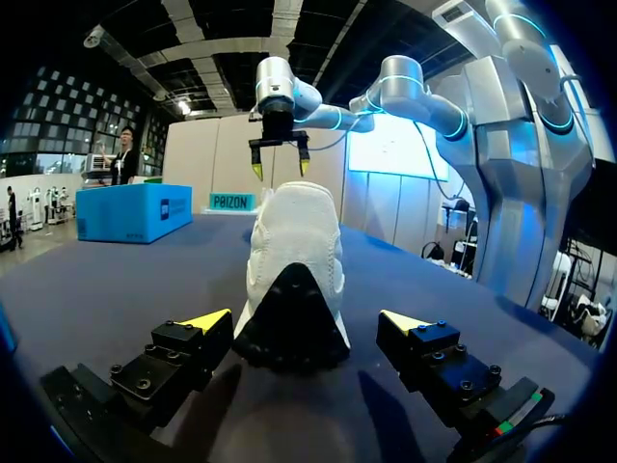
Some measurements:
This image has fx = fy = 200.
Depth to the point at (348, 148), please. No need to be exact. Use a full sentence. The distance from the camera to the point at (348, 148) comes out to 201 cm.
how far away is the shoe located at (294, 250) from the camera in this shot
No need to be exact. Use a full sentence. Looking through the camera, the shoe located at (294, 250) is about 11 cm away.
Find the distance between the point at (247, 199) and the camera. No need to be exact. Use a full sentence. In this image, the depth of the point at (247, 199) is roughly 175 cm.
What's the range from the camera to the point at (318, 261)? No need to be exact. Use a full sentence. The point at (318, 261) has a depth from the camera of 11 cm.
